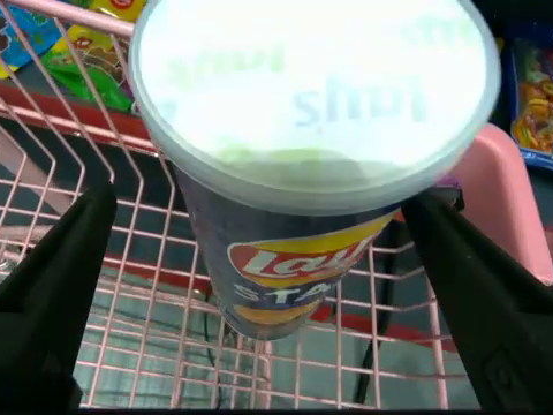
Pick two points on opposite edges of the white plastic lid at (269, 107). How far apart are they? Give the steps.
Actual size ≈ 6.4 cm
Opposite edges: (139, 107), (492, 107)
Size in pixels = 492 - 139 = 353 px
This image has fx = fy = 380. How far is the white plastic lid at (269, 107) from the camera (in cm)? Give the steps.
Depth = focal length * actual size / size in pixels = 380 * 6.4 / 353 = 6.9 cm
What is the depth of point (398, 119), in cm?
6.6
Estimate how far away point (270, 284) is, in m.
0.11
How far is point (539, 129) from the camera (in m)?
0.42
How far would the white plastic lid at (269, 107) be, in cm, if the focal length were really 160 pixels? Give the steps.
Depth = focal length * actual size / size in pixels = 160 * 6.4 / 353 = 2.9 cm
